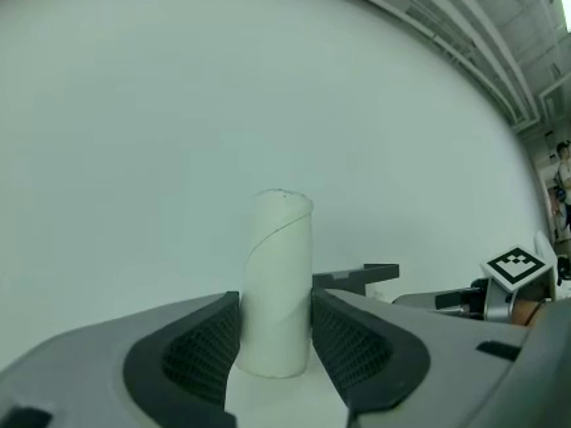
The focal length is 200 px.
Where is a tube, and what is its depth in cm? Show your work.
Position in the image: (276, 281)
Edge pixels: (243, 281), (312, 286)
Size in the image = √((312 − 243)² + (286 − 281)²) = 69 px
Real size ≈ 4.1 cm
Distance from the camera = focal length × real size / size in the image = 200 × 4.1 / 69 = 11.9 cm
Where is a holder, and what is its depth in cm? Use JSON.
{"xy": [361, 278], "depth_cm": 24.8}
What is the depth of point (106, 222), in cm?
26.0
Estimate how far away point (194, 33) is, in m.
0.44
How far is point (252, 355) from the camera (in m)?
0.10
